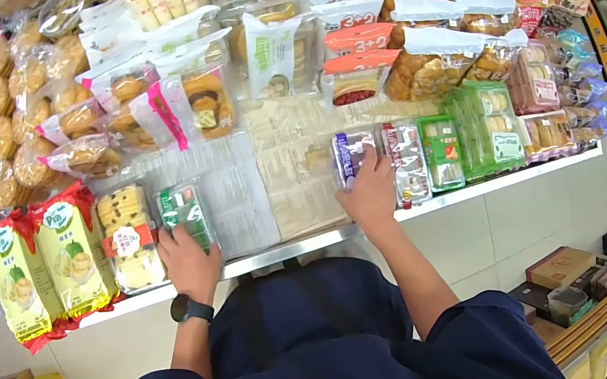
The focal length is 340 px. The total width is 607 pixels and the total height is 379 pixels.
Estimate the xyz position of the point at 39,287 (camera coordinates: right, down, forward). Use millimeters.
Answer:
(-456, 142, 428)

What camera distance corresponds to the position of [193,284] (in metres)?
0.478

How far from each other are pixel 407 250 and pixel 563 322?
1.361 metres

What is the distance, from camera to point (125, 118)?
1.673 ft

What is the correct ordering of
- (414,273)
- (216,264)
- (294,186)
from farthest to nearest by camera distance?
(294,186)
(216,264)
(414,273)

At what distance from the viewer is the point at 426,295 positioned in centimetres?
43.9

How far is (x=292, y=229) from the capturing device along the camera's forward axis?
68.1 cm

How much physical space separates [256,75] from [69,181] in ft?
1.413

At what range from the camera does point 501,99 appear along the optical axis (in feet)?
1.936

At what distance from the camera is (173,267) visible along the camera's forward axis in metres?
0.502

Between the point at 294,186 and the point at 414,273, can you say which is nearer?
the point at 414,273

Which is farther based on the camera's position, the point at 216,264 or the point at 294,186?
the point at 294,186

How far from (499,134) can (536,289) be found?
140.1cm

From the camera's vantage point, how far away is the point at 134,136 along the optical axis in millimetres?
565

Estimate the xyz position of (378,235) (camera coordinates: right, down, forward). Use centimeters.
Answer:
(11.3, 6.7, 49.7)

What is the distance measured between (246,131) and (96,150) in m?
0.297

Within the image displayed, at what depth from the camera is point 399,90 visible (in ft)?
2.218

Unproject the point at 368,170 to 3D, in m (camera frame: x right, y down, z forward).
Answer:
(0.109, -0.033, 0.565)

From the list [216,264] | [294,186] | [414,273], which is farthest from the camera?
[294,186]

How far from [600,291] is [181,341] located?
1.940 meters

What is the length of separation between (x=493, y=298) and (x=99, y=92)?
664 millimetres

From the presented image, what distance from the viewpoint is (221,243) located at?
26.09 inches
